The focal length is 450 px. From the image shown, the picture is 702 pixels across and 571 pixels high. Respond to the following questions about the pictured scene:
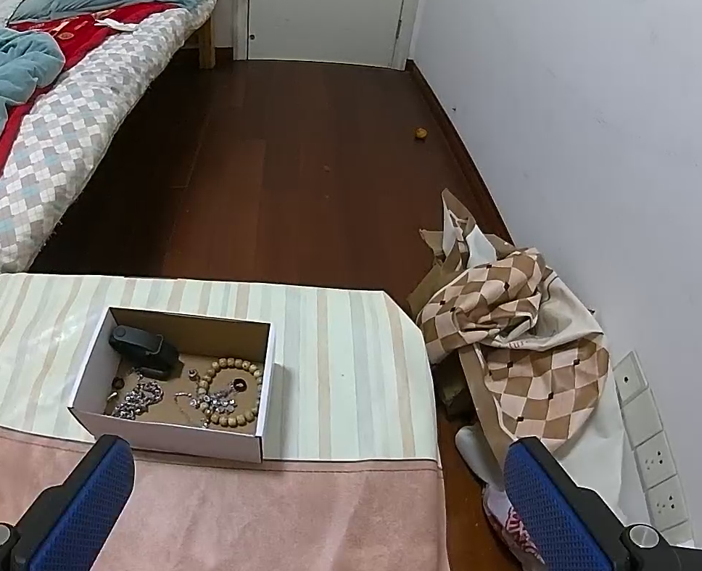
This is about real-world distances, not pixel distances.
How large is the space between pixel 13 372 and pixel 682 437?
100.0 cm

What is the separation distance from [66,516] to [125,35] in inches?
56.83

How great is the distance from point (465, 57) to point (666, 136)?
1115 millimetres

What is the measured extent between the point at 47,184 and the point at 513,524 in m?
1.002

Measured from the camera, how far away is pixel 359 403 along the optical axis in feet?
1.502

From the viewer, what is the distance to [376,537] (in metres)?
0.365

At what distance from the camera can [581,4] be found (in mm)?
825

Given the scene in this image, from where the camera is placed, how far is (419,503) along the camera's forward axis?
393 mm

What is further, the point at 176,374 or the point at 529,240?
the point at 529,240

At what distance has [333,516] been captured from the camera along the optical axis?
0.374 m

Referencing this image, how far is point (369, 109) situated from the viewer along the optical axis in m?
1.890

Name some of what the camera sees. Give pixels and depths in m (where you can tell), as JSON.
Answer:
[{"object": "black case", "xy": [144, 350], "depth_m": 0.411}, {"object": "shallow white cardboard box", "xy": [177, 436], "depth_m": 0.355}, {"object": "wooden bead bracelet", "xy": [236, 392]}]

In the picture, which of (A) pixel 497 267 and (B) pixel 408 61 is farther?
(B) pixel 408 61

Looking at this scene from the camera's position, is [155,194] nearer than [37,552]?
No

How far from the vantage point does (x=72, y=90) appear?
2.615ft

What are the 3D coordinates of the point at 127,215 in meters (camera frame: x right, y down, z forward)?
(-0.675, -0.223, 1.235)

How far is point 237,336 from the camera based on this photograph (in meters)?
0.438

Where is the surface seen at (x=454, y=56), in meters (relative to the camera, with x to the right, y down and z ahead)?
(0.444, -0.961, 1.668)
